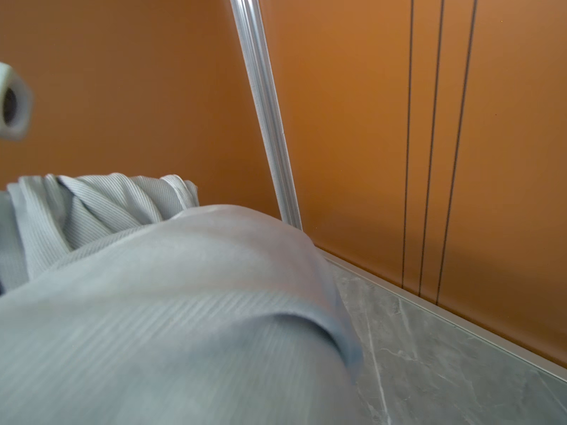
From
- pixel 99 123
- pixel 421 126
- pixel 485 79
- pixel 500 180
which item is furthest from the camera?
pixel 99 123

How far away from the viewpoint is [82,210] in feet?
0.416

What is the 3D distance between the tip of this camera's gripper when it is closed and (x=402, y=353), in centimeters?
43.2

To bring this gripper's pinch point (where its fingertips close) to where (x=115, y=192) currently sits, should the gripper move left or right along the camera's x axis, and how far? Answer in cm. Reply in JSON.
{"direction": "left", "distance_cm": 10.1}

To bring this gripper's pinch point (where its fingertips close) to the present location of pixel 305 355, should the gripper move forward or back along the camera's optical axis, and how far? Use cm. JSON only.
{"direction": "back", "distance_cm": 2.5}

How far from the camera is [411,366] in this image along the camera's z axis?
0.403 metres

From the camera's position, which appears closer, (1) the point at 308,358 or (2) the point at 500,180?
(1) the point at 308,358

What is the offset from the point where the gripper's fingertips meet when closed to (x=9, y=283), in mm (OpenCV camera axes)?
(-115, -21, 7)

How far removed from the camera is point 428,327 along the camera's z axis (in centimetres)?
45.0

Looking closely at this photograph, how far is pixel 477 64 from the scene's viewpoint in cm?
29.0

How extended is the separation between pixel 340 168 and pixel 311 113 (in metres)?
0.131

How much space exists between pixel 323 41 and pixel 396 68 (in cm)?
15.2

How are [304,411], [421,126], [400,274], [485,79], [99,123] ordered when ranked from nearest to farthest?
[304,411] → [485,79] → [421,126] → [99,123] → [400,274]

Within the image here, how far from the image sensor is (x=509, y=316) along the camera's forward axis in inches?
15.85

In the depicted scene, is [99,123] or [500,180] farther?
[99,123]

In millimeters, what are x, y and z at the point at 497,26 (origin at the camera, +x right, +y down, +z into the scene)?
(249, -202, 263)

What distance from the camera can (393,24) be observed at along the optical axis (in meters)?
0.338

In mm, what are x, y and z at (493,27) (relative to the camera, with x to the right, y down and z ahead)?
(247, -202, 266)

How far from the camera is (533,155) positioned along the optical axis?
11.41 inches

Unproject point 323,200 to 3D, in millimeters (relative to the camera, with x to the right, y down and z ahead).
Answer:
(106, -31, 630)

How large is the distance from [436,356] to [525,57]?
1.390ft

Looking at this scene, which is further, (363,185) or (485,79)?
(363,185)

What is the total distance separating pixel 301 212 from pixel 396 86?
1.391ft

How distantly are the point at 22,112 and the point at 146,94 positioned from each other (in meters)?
0.355

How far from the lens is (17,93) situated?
13.9cm

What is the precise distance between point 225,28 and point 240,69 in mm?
76

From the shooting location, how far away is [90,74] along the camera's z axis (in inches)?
15.35
